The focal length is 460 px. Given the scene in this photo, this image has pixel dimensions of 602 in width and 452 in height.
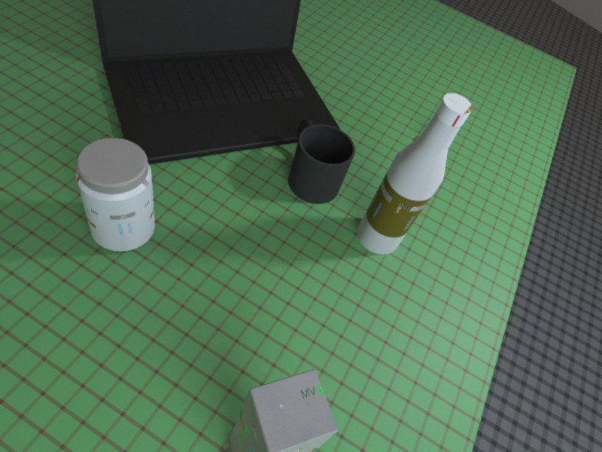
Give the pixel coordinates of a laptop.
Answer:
(205, 74)

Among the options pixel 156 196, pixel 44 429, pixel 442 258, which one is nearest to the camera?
pixel 44 429

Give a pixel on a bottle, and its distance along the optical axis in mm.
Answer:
[412, 179], 504 mm

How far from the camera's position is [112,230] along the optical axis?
0.497 metres

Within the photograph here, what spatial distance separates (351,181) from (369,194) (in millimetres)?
35

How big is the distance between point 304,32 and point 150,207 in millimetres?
553

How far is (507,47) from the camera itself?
40.87 inches

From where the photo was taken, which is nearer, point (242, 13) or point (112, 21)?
point (112, 21)

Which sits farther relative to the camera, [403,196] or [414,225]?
[414,225]

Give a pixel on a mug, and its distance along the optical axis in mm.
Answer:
[314,173], 597 mm

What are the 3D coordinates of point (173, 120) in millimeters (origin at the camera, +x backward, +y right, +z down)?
(-664, -185, -153)

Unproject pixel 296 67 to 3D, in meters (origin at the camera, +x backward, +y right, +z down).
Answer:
(-0.803, -0.007, -0.277)

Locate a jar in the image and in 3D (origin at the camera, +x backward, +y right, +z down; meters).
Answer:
(117, 193), at (-0.455, -0.182, -0.032)

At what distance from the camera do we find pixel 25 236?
52.3cm

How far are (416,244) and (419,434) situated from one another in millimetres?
250

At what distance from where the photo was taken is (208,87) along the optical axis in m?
0.722

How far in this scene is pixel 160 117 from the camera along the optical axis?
0.661 meters

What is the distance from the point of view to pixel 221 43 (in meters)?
0.762

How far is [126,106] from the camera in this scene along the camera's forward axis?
0.660 metres

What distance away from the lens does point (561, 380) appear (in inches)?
56.24

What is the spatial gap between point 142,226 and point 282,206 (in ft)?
0.630
